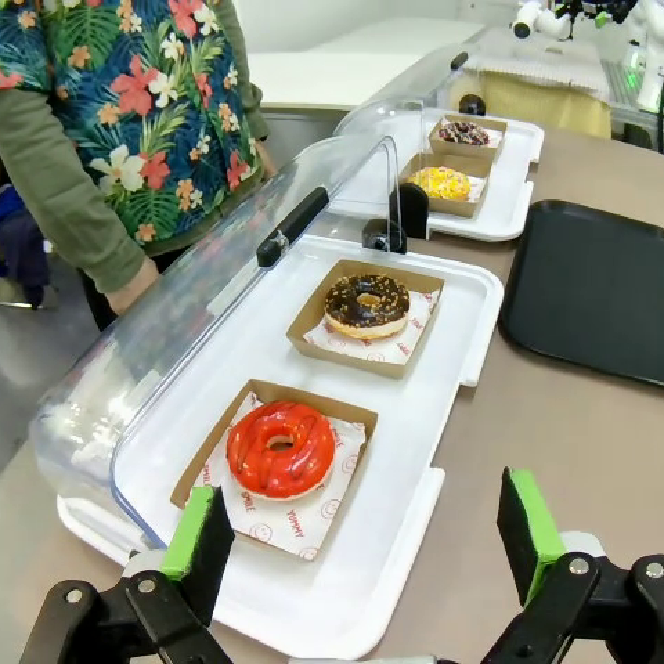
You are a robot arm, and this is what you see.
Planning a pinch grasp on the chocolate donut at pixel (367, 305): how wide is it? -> The chocolate donut at pixel (367, 305): about 3.6 in.
